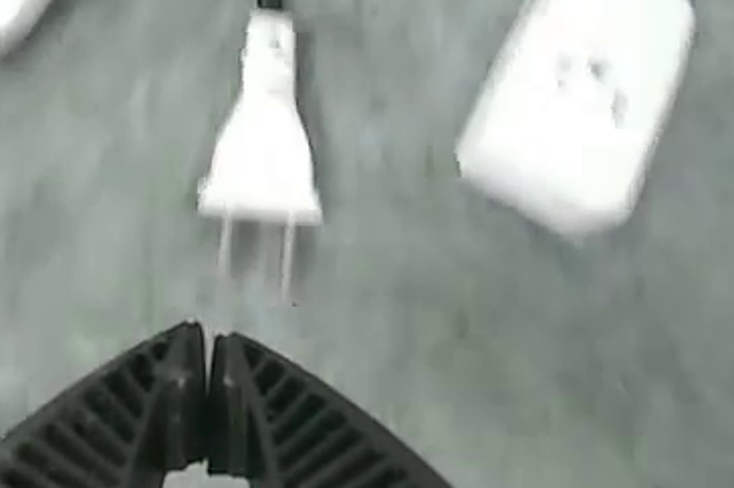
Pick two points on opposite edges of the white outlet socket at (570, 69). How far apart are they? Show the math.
Physical span: about 3.3 cm
Opposite edges: (507, 40), (668, 114)
Apparent span = sqrt((668 - 507)^2 + (114 - 40)^2) = 177 px
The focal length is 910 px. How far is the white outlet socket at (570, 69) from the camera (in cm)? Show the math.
Depth = focal length * physical span / apparent span = 910 * 3.3 / 177 = 17.0 cm
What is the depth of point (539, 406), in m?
0.192
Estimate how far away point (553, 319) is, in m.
0.193
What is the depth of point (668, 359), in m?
0.194
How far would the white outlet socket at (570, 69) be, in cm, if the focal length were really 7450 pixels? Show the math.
Depth = focal length * physical span / apparent span = 7450 * 3.3 / 177 = 138.9 cm
